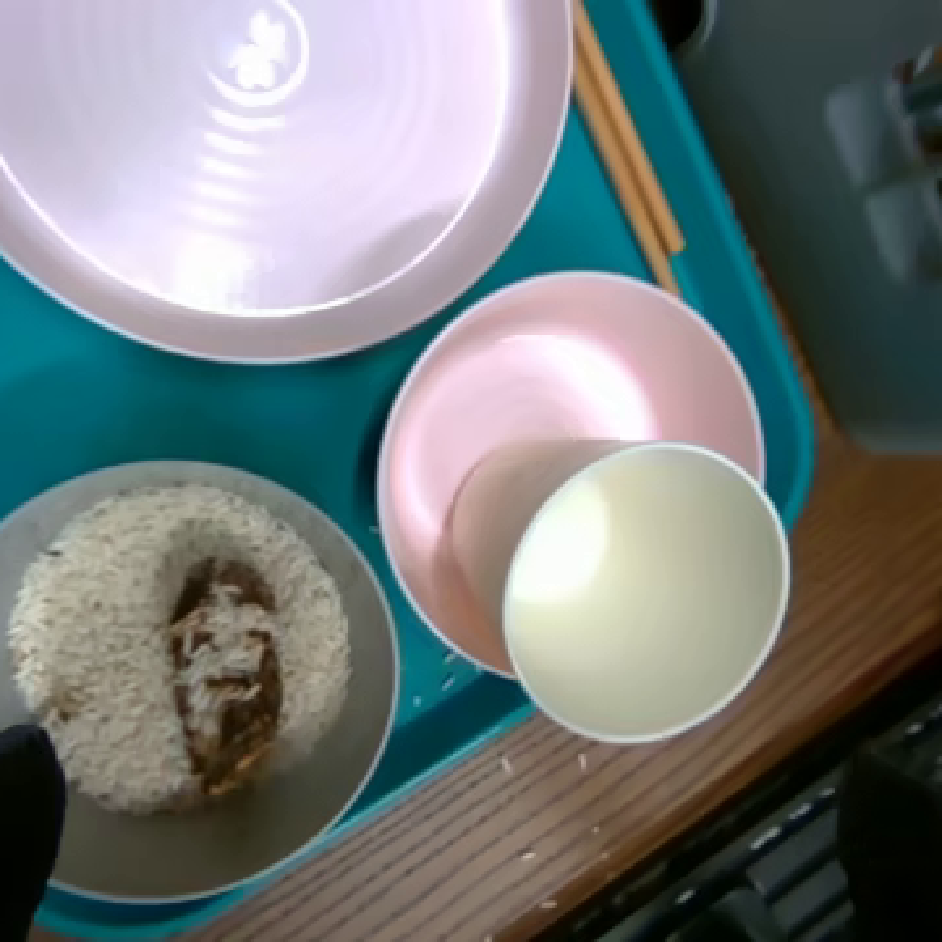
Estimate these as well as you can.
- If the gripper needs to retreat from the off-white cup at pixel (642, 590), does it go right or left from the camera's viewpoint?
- Left
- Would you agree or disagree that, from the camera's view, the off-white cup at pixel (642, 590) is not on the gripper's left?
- Agree
